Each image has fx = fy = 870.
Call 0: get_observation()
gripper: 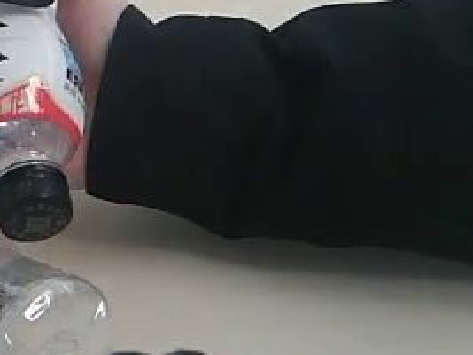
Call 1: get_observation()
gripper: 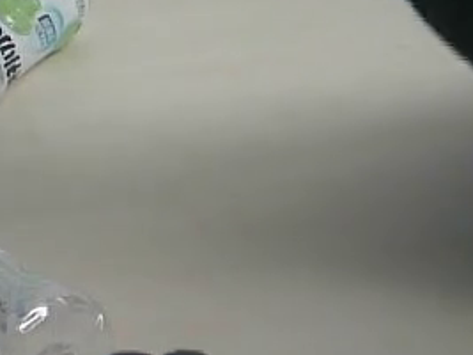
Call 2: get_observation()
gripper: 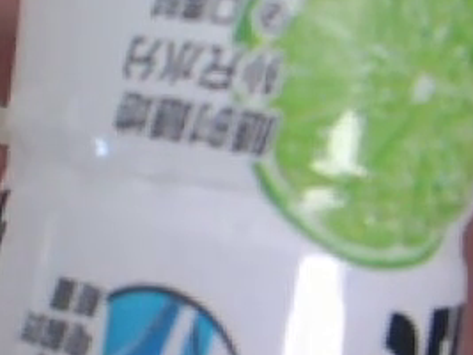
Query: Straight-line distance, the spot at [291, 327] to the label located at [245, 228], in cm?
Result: 0.9 cm
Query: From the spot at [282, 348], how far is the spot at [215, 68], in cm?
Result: 2.5 cm
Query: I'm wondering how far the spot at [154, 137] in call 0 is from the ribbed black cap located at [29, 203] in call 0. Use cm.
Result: 9.4 cm
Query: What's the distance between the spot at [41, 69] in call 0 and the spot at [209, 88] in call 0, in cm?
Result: 8.4 cm
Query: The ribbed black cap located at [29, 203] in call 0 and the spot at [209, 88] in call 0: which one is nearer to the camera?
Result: the ribbed black cap located at [29, 203] in call 0
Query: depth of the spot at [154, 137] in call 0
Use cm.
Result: 35.8 cm
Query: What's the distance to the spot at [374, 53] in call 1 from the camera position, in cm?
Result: 53.9 cm
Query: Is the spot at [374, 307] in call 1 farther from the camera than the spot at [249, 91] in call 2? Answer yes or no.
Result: yes
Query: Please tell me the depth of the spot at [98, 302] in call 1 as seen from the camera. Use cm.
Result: 39.3 cm
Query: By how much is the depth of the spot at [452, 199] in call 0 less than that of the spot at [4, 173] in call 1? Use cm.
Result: 14.9 cm
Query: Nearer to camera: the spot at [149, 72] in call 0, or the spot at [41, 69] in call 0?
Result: the spot at [41, 69] in call 0
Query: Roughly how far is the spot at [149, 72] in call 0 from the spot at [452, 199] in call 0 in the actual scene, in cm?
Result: 12.8 cm
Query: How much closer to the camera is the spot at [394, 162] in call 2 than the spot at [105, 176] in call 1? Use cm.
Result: 39.1 cm
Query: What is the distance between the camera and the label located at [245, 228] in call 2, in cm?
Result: 7.7 cm
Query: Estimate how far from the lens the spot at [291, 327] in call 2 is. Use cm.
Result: 7.6 cm
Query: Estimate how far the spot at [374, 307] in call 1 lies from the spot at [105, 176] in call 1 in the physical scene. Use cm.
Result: 17.1 cm
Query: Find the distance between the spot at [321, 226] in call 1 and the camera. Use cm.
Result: 41.8 cm
